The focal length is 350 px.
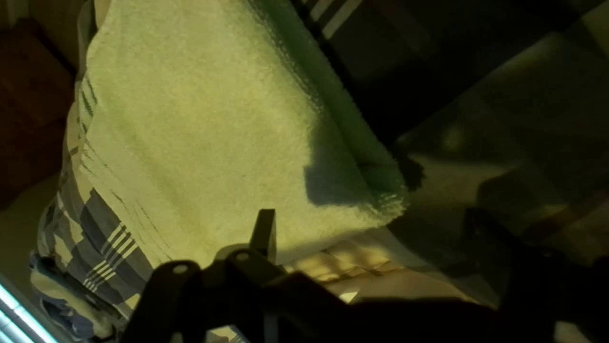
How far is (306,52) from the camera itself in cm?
16.4

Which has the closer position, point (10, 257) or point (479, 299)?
point (479, 299)

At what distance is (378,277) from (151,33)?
214mm

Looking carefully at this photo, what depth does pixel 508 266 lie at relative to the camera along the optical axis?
0.417 feet

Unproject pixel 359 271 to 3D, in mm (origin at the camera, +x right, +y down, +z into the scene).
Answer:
(37, 69, 247)

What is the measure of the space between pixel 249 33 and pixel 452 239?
0.472 ft

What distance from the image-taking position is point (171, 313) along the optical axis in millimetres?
88

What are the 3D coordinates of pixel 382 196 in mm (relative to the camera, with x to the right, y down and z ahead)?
(37, 11, 171)

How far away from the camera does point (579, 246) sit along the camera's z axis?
0.491ft

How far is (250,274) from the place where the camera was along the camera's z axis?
0.105 m

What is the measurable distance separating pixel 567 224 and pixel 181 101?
22.4 centimetres

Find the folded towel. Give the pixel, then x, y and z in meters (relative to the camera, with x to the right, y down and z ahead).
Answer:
(200,124), at (-0.073, -0.034, 0.236)

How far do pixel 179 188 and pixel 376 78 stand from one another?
20.9 centimetres

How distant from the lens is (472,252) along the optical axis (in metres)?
0.156

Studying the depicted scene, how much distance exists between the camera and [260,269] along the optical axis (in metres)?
0.108

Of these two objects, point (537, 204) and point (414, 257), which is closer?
point (537, 204)

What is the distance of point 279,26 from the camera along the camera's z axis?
164mm

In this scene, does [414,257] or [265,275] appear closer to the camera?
[265,275]
